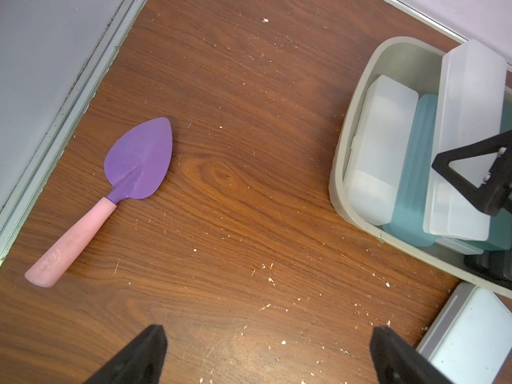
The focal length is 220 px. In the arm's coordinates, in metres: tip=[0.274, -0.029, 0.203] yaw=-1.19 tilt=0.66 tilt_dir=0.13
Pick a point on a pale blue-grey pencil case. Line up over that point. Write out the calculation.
Pale blue-grey pencil case: pixel (469, 335)
Where the gripper would land: (241, 269)
Gap right in the image ≈ 0.299 m
Gap up in the image ≈ -0.083 m
Image right, in the arm's axes = (cos(yaw), sin(yaw)) = (cos(-1.19), sin(-1.19)) = (0.372, -0.928)
Image up, in the arm's axes = (-sin(yaw), cos(yaw)) = (0.928, 0.372)
Move = gap right · image right + gap up · image up = 0.299 · (0.372, -0.928) + (-0.083) · (0.928, 0.372) = (0.034, -0.308) m
New position = tip + move = (0.274, -0.029) + (0.034, -0.308) = (0.308, -0.337) m
Distance to move = √(0.034² + (-0.308)²) = 0.310 m
Lined up to begin with (within 0.02 m)? 0.310 ≥ 0.02, so no
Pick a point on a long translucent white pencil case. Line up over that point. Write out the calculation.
Long translucent white pencil case: pixel (466, 126)
Where the gripper would land: (241, 269)
Gap right in the image ≈ 0.224 m
Gap up in the image ≈ 0.144 m
Image right, in the arm's axes = (cos(yaw), sin(yaw)) = (cos(-1.19), sin(-1.19)) = (0.372, -0.928)
Image up, in the arm's axes = (-sin(yaw), cos(yaw)) = (0.928, 0.372)
Move = gap right · image right + gap up · image up = 0.224 · (0.372, -0.928) + 0.144 · (0.928, 0.372) = (0.217, -0.154) m
New position = tip + move = (0.274, -0.029) + (0.217, -0.154) = (0.491, -0.183) m
Distance to move = √(0.217² + (-0.154)²) = 0.266 m
Lined up to begin with (within 0.02 m)? 0.266 ≥ 0.02, so no
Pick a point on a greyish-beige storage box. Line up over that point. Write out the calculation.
Greyish-beige storage box: pixel (336, 166)
Where the gripper would land: (241, 269)
Gap right in the image ≈ 0.106 m
Gap up in the image ≈ 0.115 m
Image right, in the arm's axes = (cos(yaw), sin(yaw)) = (cos(-1.19), sin(-1.19)) = (0.372, -0.928)
Image up, in the arm's axes = (-sin(yaw), cos(yaw)) = (0.928, 0.372)
Move = gap right · image right + gap up · image up = 0.106 · (0.372, -0.928) + 0.115 · (0.928, 0.372) = (0.146, -0.056) m
New position = tip + move = (0.274, -0.029) + (0.146, -0.056) = (0.420, -0.085) m
Distance to move = √(0.146² + (-0.056)²) = 0.156 m
Lined up to begin with (within 0.02 m)? 0.156 ≥ 0.02, so no
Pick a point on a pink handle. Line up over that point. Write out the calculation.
Pink handle: pixel (74, 241)
Where the gripper would land: (241, 269)
Gap right in the image ≈ -0.183 m
Gap up in the image ≈ 0.037 m
Image right, in the arm's axes = (cos(yaw), sin(yaw)) = (cos(-1.19), sin(-1.19)) = (0.372, -0.928)
Image up, in the arm's axes = (-sin(yaw), cos(yaw)) = (0.928, 0.372)
Move = gap right · image right + gap up · image up = -0.183 · (0.372, -0.928) + 0.037 · (0.928, 0.372) = (-0.034, 0.184) m
New position = tip + move = (0.274, -0.029) + (-0.034, 0.184) = (0.240, 0.155) m
Distance to move = √((-0.034)² + 0.184²) = 0.187 m
Lined up to begin with (within 0.02 m)? 0.187 ≥ 0.02, so no
